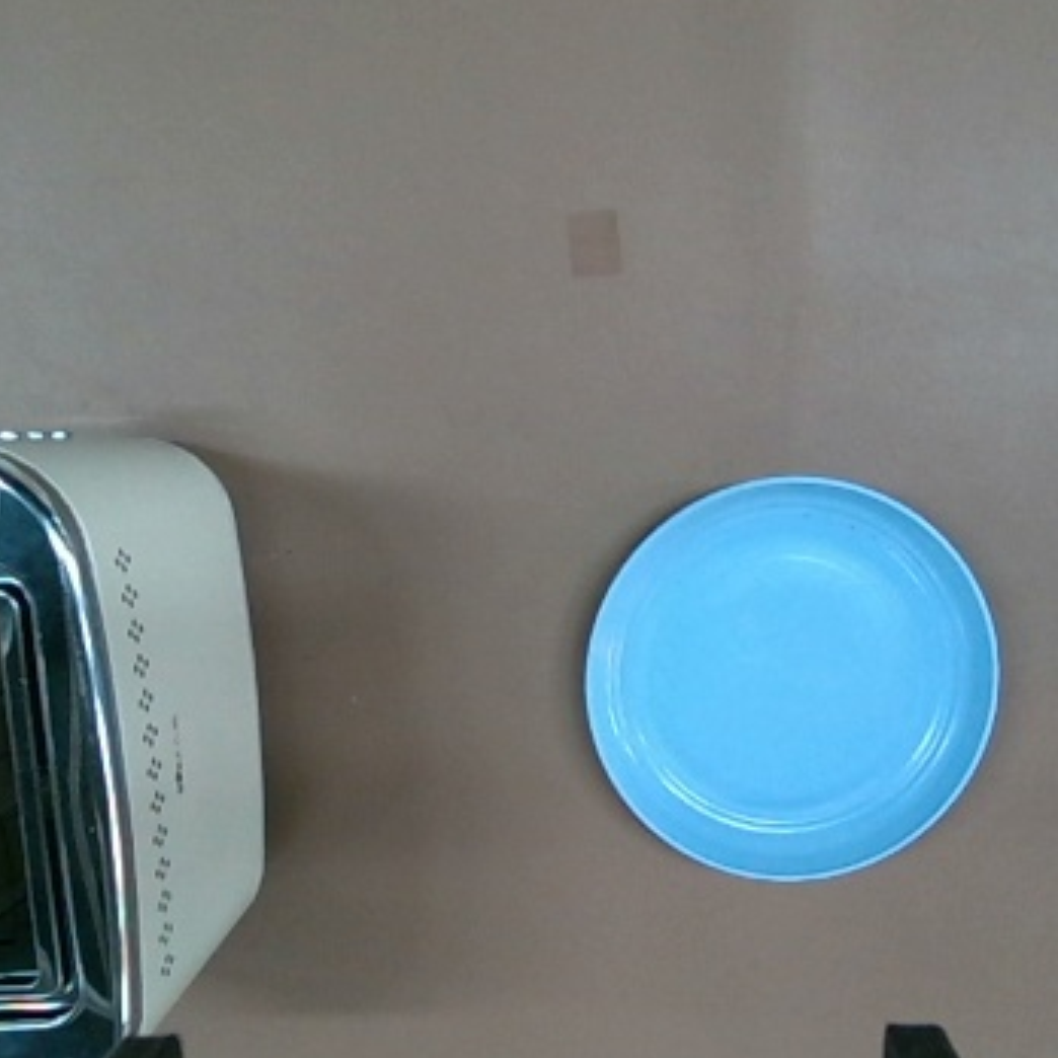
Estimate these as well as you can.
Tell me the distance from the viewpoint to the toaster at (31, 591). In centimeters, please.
39.7 centimeters

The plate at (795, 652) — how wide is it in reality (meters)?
0.199 meters

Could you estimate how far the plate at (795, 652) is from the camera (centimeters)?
58.0 centimeters

